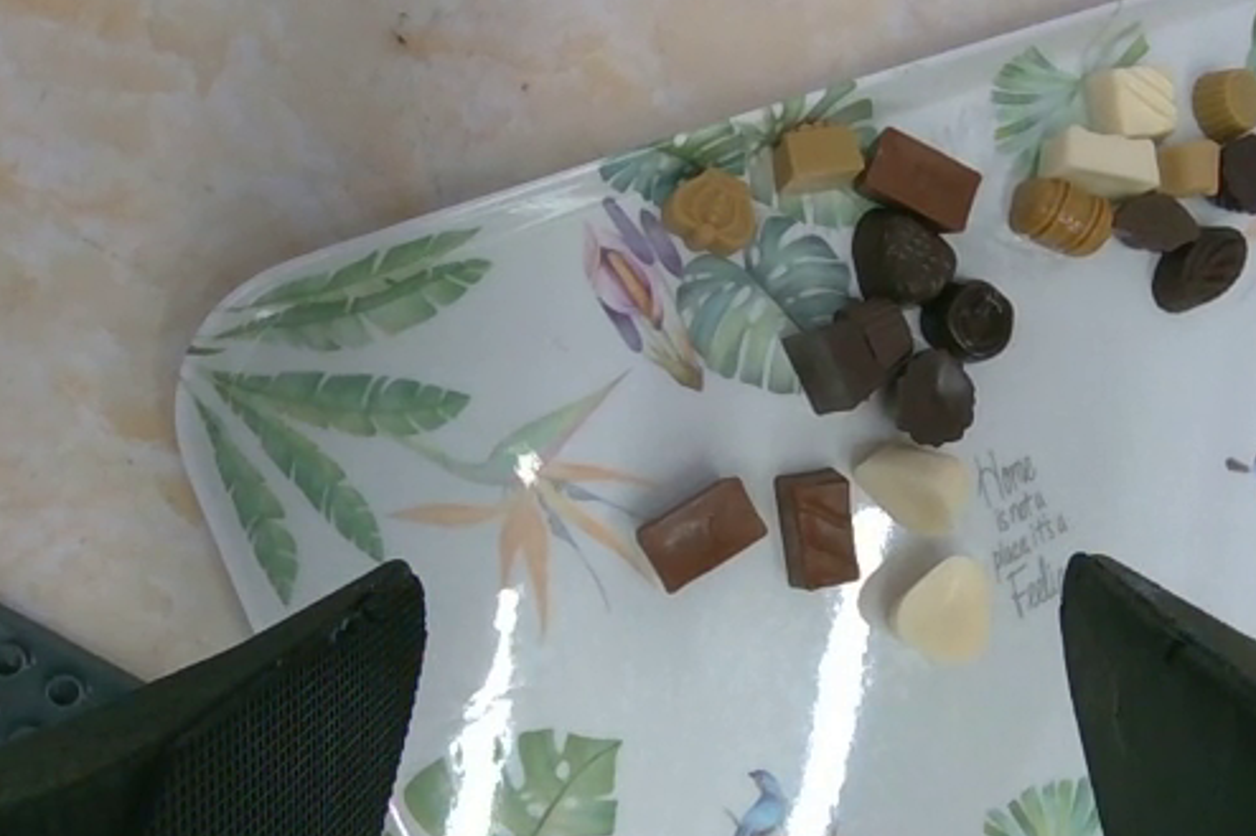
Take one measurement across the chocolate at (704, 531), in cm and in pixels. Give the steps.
Actual size ~ 3.5 cm
Opposite edges: (652, 563), (752, 502)
Apparent size = sqrt((752 - 652)**2 + (563 - 502)**2) = 117 px
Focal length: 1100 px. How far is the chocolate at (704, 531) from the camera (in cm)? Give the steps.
Depth = focal length * actual size / apparent size = 1100 * 3.5 / 117 = 32.9 cm
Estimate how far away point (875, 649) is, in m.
0.361
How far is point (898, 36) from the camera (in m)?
0.363
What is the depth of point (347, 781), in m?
0.119
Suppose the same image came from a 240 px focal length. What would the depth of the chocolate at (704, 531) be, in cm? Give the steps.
Depth = focal length * actual size / apparent size = 240 * 3.5 / 117 = 7.2 cm
